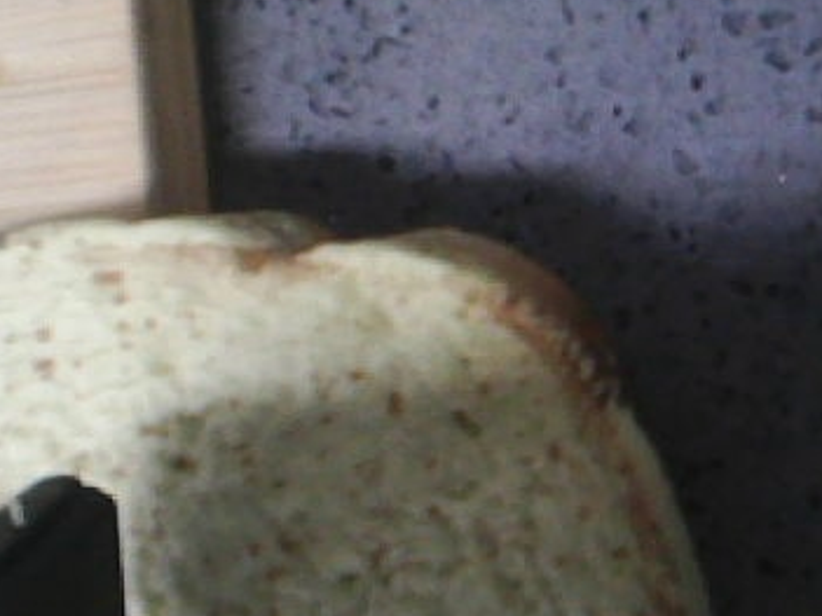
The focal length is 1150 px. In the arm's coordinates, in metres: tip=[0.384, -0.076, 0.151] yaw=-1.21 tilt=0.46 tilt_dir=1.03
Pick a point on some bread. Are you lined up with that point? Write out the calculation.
Bread: at (418, 607)
Where the gripper would land: (514, 529)
Error right in the image ≈ -0.011 m
Error up in the image ≈ -0.009 m
Image right, in the arm's axes = (cos(yaw), sin(yaw)) = (cos(-1.21), sin(-1.21)) = (0.353, -0.936)
Image up, in the arm's axes = (-sin(yaw), cos(yaw)) = (0.936, 0.353)
Move = error right × image right + error up × image up = -0.011 × (0.353, -0.936) + (-0.009) × (0.936, 0.353) = (-0.012, 0.007) m
Goal = tip + move = (0.384, -0.076) + (-0.012, 0.007) = (0.372, -0.069) m
Distance to move = √((-0.012)² + 0.007²) = 0.014 m
Lined up (within 0.02 m)? 0.014 < 0.02, so yes
